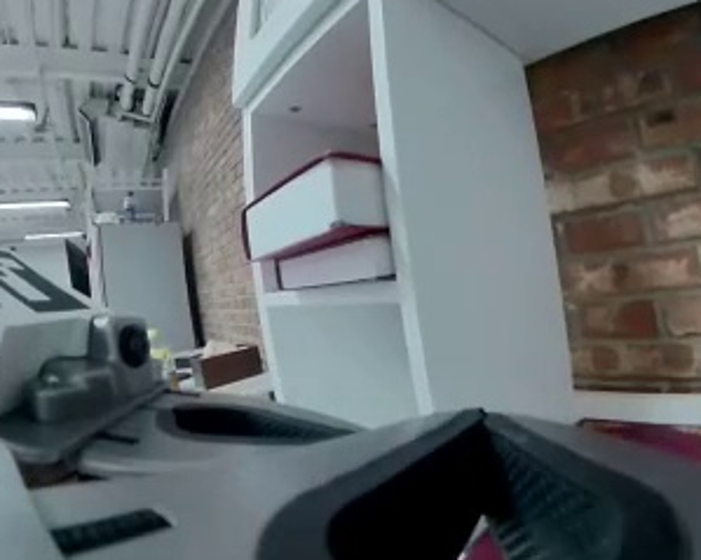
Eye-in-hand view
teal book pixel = teal book not found
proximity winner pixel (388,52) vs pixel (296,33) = pixel (388,52)
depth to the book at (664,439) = 24.1 centimetres
